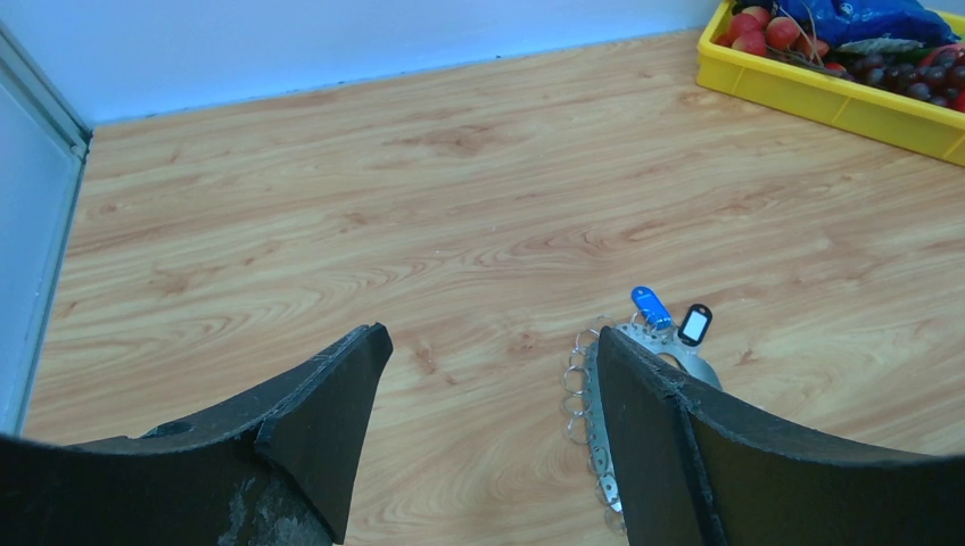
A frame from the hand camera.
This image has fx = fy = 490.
Say whether the arm needs to shift left or right to align with the blue tag at [644, 298]. Format: JSON
Answer:
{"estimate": "right"}
How far past the fingertips, in the pointing direction, is the blue tag at [644, 298] (inches)? Format: JSON
Answer:
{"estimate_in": 7.7}
